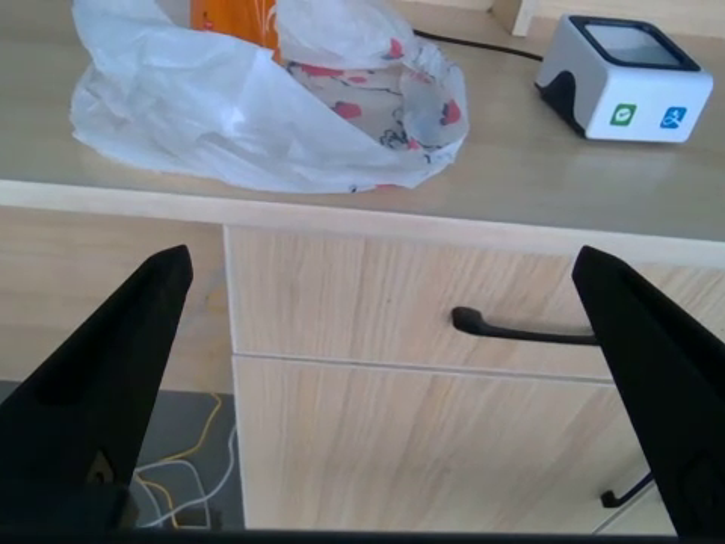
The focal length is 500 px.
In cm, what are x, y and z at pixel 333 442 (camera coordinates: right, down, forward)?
(-3.0, 16.8, 48.8)

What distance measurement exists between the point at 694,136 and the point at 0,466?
539 mm

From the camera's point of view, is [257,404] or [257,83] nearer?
[257,83]

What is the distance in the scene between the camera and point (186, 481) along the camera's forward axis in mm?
1064

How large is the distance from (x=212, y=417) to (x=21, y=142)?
0.95m

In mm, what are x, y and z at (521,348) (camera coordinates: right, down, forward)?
(125, 60, 394)

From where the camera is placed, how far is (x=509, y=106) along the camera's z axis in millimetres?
451

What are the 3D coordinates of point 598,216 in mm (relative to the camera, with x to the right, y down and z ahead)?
(155, -36, 332)

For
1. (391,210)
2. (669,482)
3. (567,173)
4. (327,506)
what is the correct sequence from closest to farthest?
(669,482)
(391,210)
(567,173)
(327,506)

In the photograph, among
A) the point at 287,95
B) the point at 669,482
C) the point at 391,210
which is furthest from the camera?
the point at 391,210

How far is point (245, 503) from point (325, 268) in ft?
1.29

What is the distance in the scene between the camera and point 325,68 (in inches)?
18.16

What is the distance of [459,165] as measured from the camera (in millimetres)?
362

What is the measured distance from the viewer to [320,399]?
44.0 centimetres

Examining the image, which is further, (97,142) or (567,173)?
(567,173)

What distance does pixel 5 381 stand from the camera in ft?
3.84

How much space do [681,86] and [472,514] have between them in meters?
0.49

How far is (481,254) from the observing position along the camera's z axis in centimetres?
33.1

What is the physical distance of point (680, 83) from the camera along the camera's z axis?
39.8cm

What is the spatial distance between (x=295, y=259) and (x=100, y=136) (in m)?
0.15

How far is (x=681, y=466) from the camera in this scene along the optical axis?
89 millimetres

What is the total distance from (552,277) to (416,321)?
0.10m

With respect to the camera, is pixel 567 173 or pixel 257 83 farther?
pixel 567 173
